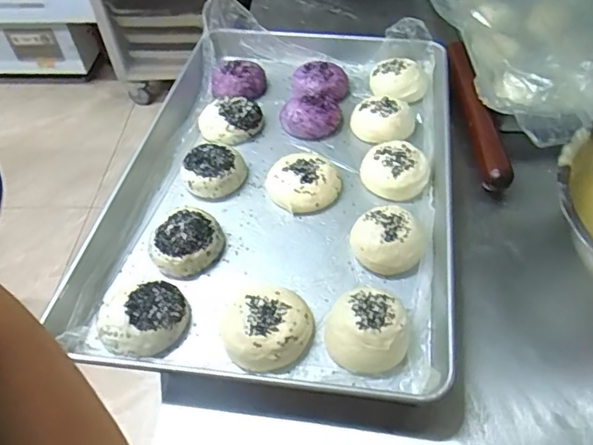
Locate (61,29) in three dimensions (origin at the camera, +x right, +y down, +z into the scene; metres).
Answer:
(-0.933, -0.769, 2.105)

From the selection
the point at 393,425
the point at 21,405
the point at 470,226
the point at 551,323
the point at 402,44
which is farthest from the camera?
the point at 402,44

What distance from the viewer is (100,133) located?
7.236ft

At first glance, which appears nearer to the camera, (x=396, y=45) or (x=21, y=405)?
(x=21, y=405)

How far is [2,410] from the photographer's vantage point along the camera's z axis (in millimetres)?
327

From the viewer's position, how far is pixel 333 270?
0.588m

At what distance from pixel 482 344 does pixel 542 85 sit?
358mm

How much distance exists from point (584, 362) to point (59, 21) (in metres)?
2.148

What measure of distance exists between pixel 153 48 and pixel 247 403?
1781mm

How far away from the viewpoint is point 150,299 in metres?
0.534

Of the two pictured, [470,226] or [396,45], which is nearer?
[470,226]

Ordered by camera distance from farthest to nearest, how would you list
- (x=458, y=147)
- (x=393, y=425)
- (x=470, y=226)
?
(x=458, y=147) > (x=470, y=226) > (x=393, y=425)

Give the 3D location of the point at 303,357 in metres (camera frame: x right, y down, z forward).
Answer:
(0.008, 0.137, 0.520)

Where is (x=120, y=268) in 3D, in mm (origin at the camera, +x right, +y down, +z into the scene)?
(-203, 53, 607)

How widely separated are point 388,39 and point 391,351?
531 mm

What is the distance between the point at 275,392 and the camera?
1.628ft

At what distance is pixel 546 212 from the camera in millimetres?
640

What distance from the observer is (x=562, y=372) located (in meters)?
0.508

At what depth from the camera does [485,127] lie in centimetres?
68.9

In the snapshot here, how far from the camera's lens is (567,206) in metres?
0.507

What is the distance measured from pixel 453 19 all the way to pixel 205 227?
55.4cm

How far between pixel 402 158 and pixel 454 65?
238 mm

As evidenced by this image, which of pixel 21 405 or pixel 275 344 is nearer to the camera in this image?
pixel 21 405
